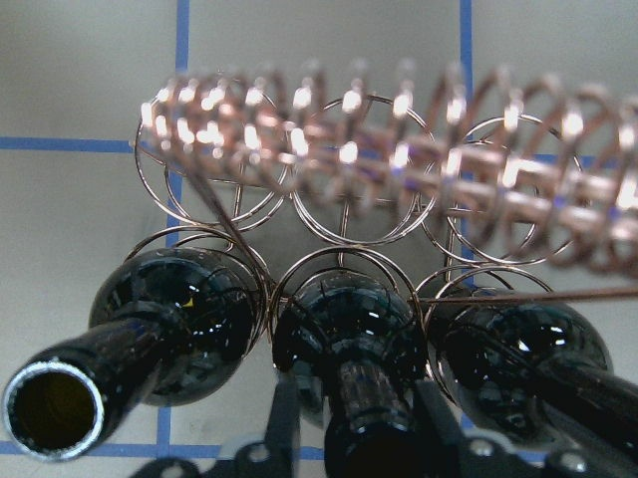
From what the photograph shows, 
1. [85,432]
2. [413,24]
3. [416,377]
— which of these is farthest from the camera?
[413,24]

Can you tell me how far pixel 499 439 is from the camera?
0.373ft

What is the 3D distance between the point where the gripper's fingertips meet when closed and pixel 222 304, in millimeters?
75

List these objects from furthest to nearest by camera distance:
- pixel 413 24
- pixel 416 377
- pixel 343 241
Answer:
pixel 413 24
pixel 343 241
pixel 416 377

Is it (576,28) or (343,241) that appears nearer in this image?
(343,241)

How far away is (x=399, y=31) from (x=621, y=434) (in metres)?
0.34

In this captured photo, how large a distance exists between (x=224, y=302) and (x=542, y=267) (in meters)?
0.28

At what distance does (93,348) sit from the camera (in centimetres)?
12.0

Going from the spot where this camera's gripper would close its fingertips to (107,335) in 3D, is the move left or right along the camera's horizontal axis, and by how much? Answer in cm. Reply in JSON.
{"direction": "left", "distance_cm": 7.3}

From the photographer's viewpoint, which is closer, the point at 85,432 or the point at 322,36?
the point at 85,432

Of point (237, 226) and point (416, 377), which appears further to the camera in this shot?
point (237, 226)

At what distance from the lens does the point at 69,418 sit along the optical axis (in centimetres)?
11.3

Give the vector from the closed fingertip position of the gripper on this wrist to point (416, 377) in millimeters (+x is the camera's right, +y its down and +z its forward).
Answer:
(30, 4, 47)

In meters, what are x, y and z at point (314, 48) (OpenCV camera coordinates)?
(-0.009, -0.155, 0.379)

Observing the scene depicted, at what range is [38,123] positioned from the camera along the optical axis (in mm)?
368

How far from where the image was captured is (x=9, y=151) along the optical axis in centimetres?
36.6

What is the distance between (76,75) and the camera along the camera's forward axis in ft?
1.22

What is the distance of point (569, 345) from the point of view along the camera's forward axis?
0.19m

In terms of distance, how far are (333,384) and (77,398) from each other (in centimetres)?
7.8

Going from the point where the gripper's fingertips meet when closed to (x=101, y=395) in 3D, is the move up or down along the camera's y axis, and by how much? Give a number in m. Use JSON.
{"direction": "up", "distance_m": 0.021}

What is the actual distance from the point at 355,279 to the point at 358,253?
5.48 inches

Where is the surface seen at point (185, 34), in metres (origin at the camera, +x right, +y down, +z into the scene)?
(-0.114, -0.165, 0.376)

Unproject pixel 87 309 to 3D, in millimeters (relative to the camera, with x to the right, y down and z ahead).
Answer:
(-187, 57, 361)

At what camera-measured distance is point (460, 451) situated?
10.9cm

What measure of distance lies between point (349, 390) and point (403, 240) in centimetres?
23.6

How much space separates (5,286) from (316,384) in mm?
302

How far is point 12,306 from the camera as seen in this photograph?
35.9 centimetres
